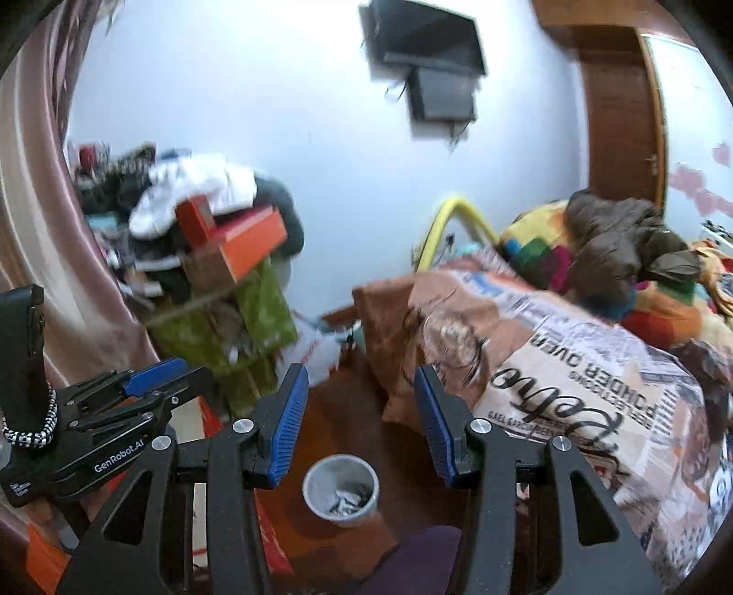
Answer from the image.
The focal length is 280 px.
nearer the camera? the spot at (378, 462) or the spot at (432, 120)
spot at (378, 462)

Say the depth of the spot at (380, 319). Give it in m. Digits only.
0.711

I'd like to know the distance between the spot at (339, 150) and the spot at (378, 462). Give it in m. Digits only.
1.226

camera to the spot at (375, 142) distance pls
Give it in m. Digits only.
1.152

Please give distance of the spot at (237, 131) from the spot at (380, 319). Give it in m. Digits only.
0.919

